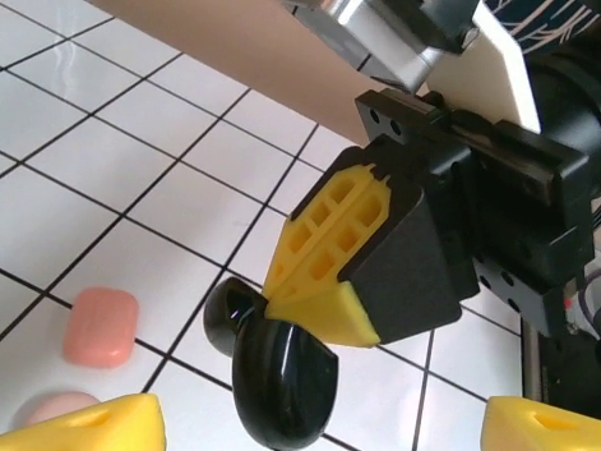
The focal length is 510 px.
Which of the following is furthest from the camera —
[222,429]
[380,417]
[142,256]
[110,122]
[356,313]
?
[110,122]

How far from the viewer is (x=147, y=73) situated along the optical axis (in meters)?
0.61

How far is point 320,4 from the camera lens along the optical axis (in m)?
0.14

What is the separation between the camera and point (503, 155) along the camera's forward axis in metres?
0.15

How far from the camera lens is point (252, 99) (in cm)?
65.0

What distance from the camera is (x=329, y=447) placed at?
0.36m

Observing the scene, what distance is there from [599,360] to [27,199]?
1.669 feet

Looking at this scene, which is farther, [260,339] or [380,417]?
[380,417]

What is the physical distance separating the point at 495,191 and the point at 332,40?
0.07 metres

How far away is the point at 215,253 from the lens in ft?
1.48

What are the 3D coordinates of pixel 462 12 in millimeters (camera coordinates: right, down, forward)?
(41, -54, 128)

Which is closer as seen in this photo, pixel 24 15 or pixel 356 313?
pixel 356 313

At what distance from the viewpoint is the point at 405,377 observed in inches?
16.84

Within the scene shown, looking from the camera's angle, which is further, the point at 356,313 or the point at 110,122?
the point at 110,122

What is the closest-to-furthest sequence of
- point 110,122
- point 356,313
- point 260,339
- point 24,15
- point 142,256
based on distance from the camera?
point 260,339 → point 356,313 → point 142,256 → point 110,122 → point 24,15

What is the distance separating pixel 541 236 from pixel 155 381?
0.944 feet

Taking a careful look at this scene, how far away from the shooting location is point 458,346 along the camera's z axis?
47.4 centimetres

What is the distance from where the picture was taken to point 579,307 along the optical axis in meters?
0.54

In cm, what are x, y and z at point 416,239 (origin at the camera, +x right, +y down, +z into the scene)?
(3.7, 0.4, 16.0)

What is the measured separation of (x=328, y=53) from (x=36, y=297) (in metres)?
0.48

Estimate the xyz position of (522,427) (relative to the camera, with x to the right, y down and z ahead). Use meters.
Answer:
(0.033, 0.030, 0.072)

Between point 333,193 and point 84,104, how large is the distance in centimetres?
43.0

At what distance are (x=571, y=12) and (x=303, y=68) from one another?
1.103 ft
